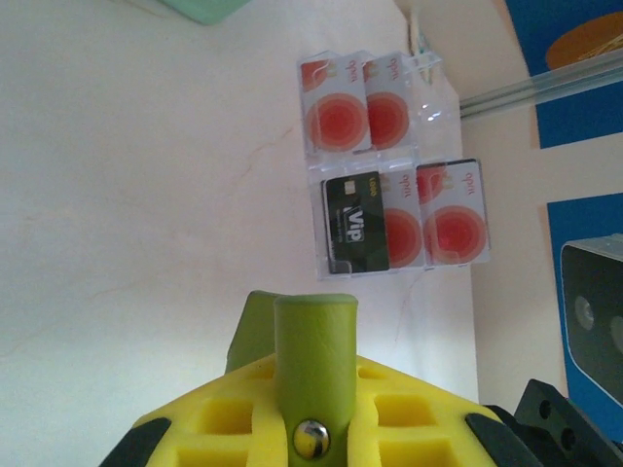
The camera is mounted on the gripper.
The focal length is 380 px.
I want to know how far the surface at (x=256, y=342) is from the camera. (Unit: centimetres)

about 11.7 cm

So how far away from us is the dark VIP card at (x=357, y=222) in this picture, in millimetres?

about 331 mm

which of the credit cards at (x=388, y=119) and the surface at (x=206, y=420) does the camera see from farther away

the credit cards at (x=388, y=119)

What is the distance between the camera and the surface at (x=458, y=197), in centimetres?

about 34.4 cm

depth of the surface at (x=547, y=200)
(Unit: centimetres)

about 71.9 cm

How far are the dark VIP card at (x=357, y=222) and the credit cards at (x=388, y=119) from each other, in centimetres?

about 9.8 cm

